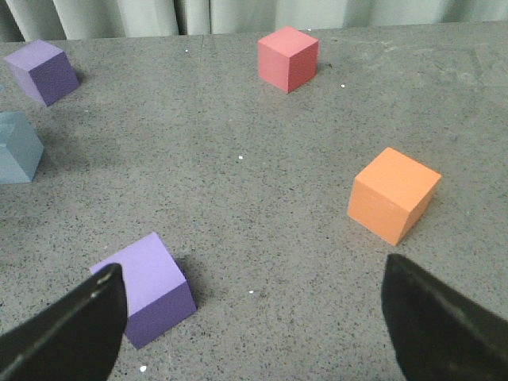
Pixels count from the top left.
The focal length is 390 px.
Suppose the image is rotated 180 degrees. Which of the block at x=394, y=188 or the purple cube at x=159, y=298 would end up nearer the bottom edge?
The block.
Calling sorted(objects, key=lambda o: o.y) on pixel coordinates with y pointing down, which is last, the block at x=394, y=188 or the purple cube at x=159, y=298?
The purple cube.
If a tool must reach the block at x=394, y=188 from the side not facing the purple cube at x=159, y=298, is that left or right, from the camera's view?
Right.
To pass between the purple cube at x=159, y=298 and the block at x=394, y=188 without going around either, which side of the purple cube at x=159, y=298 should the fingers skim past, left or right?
Right.
